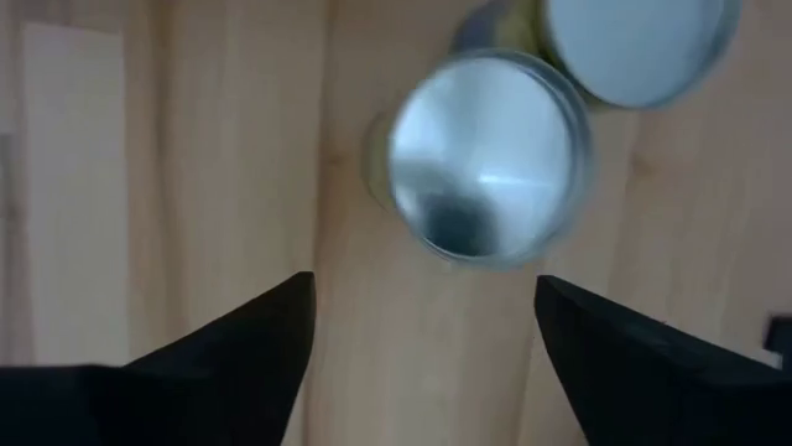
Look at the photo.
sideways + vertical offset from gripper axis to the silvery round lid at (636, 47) Right 68 millimeters; up 66 millimeters.
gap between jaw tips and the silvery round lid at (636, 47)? Roughly 106 millimeters.
